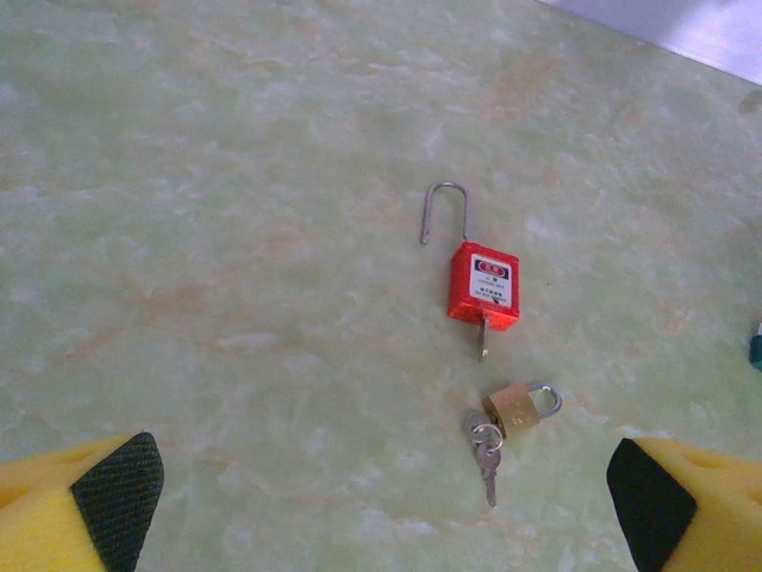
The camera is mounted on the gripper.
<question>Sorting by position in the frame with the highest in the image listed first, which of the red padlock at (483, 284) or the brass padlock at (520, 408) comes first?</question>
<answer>the red padlock</answer>
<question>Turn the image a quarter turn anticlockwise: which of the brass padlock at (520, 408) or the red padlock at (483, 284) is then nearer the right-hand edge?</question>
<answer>the brass padlock</answer>
